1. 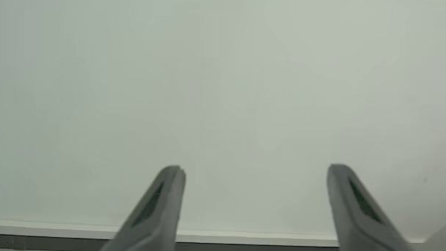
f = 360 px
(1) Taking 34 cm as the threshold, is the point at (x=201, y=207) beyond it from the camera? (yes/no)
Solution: yes
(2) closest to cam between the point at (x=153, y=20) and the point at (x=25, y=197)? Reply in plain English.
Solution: The point at (x=153, y=20) is closer.
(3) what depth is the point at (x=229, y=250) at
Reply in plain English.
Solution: About 81.8 cm.
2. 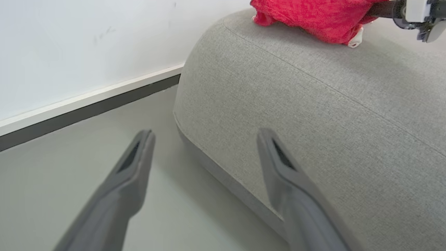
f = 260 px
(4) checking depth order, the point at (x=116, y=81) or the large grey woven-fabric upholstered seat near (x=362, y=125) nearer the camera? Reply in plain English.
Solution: The large grey woven-fabric upholstered seat near (x=362, y=125), it seems.
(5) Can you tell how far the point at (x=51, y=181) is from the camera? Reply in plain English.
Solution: Roughly 46.5 cm.
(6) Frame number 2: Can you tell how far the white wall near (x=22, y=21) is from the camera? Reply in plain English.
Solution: That's 37.7 cm.
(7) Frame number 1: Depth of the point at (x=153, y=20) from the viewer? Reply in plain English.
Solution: 58.6 cm.
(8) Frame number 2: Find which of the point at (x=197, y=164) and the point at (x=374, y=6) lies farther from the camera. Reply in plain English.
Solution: The point at (x=197, y=164) is farther.
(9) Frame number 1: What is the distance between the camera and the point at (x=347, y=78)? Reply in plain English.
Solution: The camera is 66.4 cm from the point at (x=347, y=78).
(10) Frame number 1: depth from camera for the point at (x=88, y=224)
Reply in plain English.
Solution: Roughly 74.8 cm.
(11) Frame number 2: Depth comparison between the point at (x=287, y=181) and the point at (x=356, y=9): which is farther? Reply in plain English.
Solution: The point at (x=356, y=9) is the more distant one.
